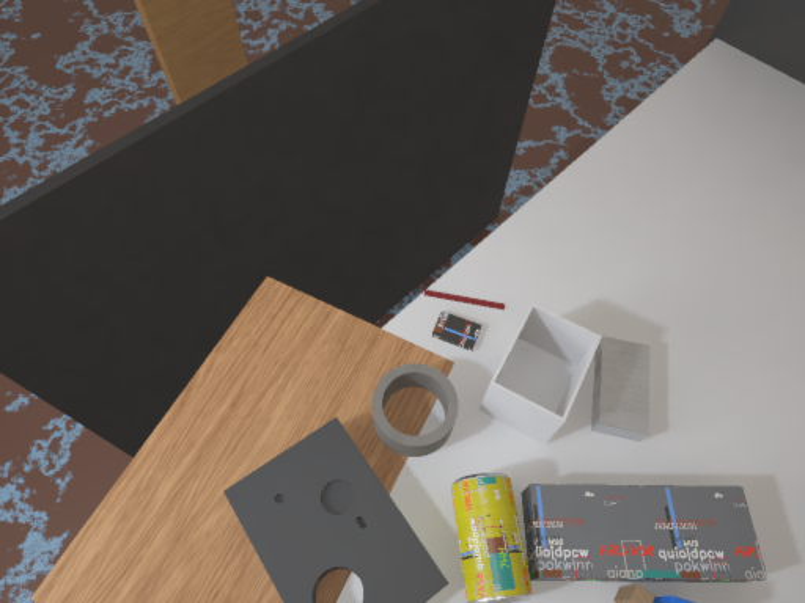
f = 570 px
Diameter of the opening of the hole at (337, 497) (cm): 3.7 cm
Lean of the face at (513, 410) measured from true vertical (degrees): 0 deg
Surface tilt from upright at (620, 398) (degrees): 90 deg
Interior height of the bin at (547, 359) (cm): 8.6 cm
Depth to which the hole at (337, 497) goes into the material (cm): 0.6 cm
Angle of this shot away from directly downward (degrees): 29 deg
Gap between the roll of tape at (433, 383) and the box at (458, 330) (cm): 6.0 cm
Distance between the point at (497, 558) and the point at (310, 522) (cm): 19.6 cm
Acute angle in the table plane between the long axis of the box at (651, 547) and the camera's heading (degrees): 88 deg
